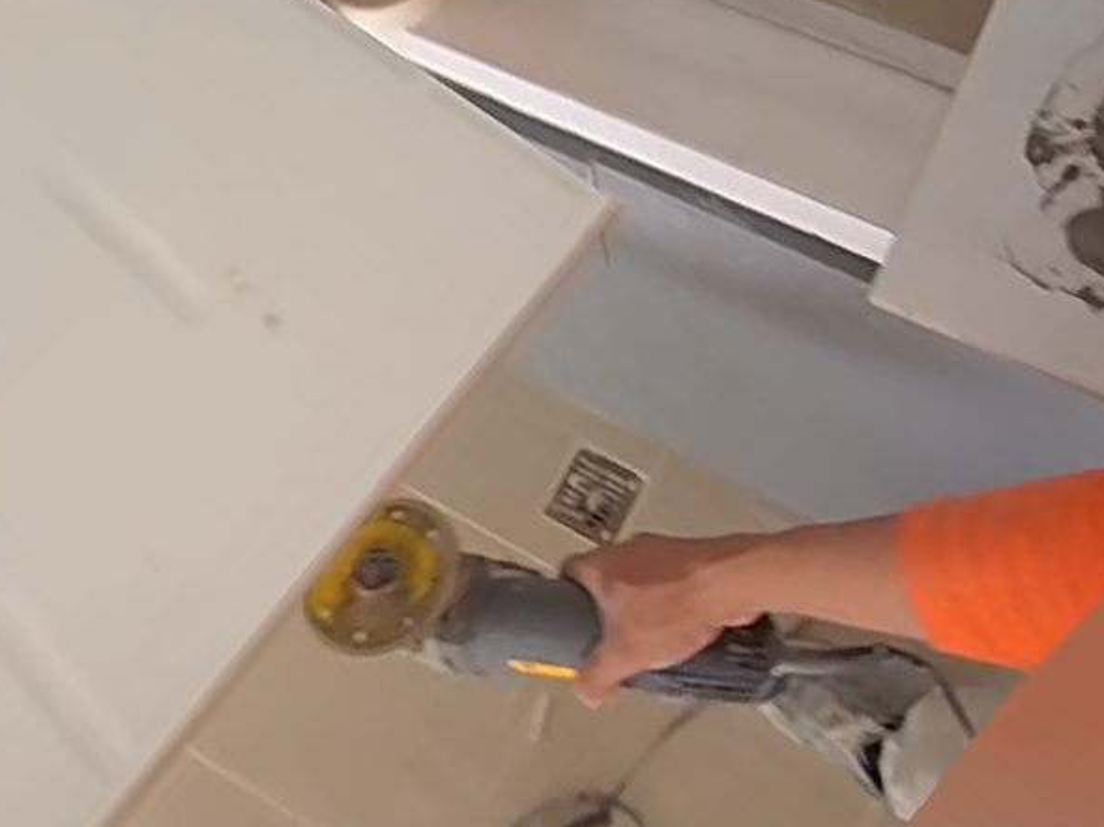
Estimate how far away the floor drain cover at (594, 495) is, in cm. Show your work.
Edges: (615, 458), (574, 533)
Real size ≈ 11.6 cm
Size in the image = √((615 - 574)² + (533 - 458)²) = 85 px
Focal length ≈ 1140 px
Depth = focal length · real size / size in the image = 1140 · 11.6 / 85 = 155.6 cm
